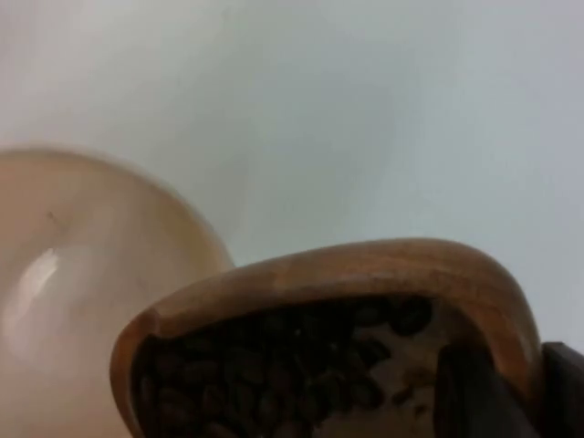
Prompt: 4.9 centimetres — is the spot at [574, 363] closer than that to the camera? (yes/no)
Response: No.

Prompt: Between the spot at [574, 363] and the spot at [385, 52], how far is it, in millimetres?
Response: About 341 millimetres.

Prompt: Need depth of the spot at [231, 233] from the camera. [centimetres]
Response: About 37.1 centimetres.

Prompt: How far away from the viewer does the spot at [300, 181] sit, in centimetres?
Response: About 38.6 centimetres.

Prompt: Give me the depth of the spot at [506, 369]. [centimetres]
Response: About 10.8 centimetres.

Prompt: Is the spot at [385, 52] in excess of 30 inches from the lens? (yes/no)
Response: No.

